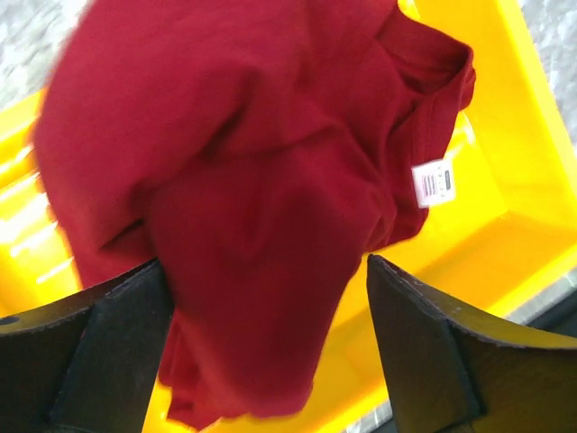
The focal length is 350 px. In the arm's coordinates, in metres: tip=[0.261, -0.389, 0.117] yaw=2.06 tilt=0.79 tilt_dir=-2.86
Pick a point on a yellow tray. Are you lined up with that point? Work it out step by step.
Yellow tray: pixel (491, 247)
Where the gripper would land if lowered straight down: (273, 260)
Gap right in the picture ≈ 0.189 m
Gap up in the picture ≈ -0.018 m, after correcting for the viewing angle (in raw pixels, the point is above the landing spot)
Picture right, in the arm's axes = (cos(yaw), sin(yaw)) = (cos(2.06), sin(2.06)) = (-0.470, 0.883)
Picture up, in the arm's axes = (-sin(yaw), cos(yaw)) = (-0.883, -0.470)
Move = gap right × picture right + gap up × picture up = 0.189 × (-0.470, 0.883) + (-0.018) × (-0.883, -0.470) = (-0.073, 0.175) m
Goal = tip + move = (0.261, -0.389) + (-0.073, 0.175) = (0.188, -0.214) m
Length of the move = √((-0.073)² + 0.175²) = 0.190 m
Lined up (within 0.02 m)? 0.190 ≥ 0.02, so no
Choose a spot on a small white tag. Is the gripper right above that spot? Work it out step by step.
Small white tag: pixel (434, 178)
Where the gripper would land if lowered straight down: (273, 260)
Gap right in the picture ≈ 0.102 m
Gap up in the picture ≈ 0.035 m
Picture right, in the arm's axes = (cos(yaw), sin(yaw)) = (cos(2.06), sin(2.06)) = (-0.470, 0.883)
Picture up, in the arm's axes = (-sin(yaw), cos(yaw)) = (-0.883, -0.470)
Move = gap right × picture right + gap up × picture up = 0.102 × (-0.470, 0.883) + 0.035 × (-0.883, -0.470) = (-0.079, 0.074) m
Goal = tip + move = (0.261, -0.389) + (-0.079, 0.074) = (0.182, -0.315) m
Length of the move = √((-0.079)² + 0.074²) = 0.108 m
Lined up (within 0.02 m)? 0.108 ≥ 0.02, so no
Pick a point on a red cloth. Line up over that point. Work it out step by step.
Red cloth: pixel (235, 140)
Where the gripper would land if lowered straight down: (273, 260)
Gap right in the picture ≈ -0.015 m
Gap up in the picture ≈ 0.048 m
Picture right, in the arm's axes = (cos(yaw), sin(yaw)) = (cos(2.06), sin(2.06)) = (-0.470, 0.883)
Picture up, in the arm's axes = (-sin(yaw), cos(yaw)) = (-0.883, -0.470)
Move = gap right × picture right + gap up × picture up = -0.015 × (-0.470, 0.883) + 0.048 × (-0.883, -0.470) = (-0.035, -0.036) m
Goal = tip + move = (0.261, -0.389) + (-0.035, -0.036) = (0.226, -0.425) m
Length of the move = √((-0.035)² + (-0.036)²) = 0.050 m
Lined up before moving (within 0.02 m)? 0.050 ≥ 0.02, so no
